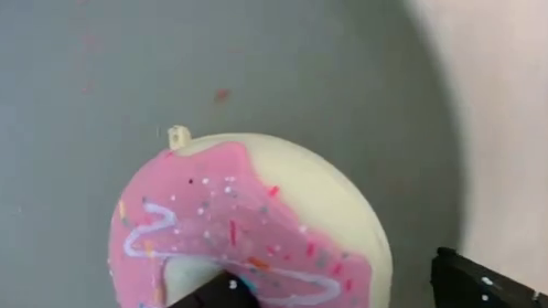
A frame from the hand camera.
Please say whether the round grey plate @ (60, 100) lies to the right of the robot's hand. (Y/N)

N

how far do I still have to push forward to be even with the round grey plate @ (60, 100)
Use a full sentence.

Measured along the approach axis, the fingertips are short of the round grey plate @ (60, 100) by 0.7 inches.

